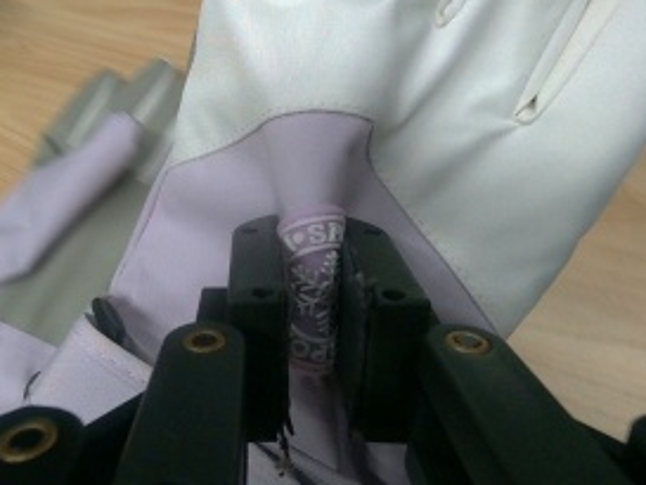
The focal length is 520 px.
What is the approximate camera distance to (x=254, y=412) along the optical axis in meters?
0.079

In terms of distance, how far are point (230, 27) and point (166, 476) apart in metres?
0.086

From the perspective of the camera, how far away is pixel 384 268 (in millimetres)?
86

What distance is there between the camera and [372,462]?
0.091 meters

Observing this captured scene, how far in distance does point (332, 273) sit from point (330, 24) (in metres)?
0.046

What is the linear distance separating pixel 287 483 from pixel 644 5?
107 mm

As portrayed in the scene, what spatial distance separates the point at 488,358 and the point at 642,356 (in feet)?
0.711

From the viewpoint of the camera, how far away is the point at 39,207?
25.1cm

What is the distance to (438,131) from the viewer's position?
0.110 meters

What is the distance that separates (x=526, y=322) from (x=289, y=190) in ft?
0.628

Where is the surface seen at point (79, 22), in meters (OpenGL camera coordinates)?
(-0.189, 0.172, -0.376)

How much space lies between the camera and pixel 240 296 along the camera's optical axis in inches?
3.00

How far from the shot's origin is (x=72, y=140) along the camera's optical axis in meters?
0.292

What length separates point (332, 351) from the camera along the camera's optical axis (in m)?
0.096

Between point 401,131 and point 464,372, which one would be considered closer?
point 464,372

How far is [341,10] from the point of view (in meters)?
0.095

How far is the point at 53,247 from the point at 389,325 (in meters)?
0.229

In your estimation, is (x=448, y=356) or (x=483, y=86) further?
(x=483, y=86)

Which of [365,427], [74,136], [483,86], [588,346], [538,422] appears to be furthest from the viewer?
[74,136]

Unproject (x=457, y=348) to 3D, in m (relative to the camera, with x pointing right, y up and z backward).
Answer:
(0.018, -0.014, -0.073)

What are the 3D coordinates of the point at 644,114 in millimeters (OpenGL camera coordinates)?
(60, 24, -106)

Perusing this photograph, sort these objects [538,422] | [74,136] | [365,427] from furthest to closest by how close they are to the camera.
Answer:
[74,136] → [365,427] → [538,422]

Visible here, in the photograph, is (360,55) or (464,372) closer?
(464,372)
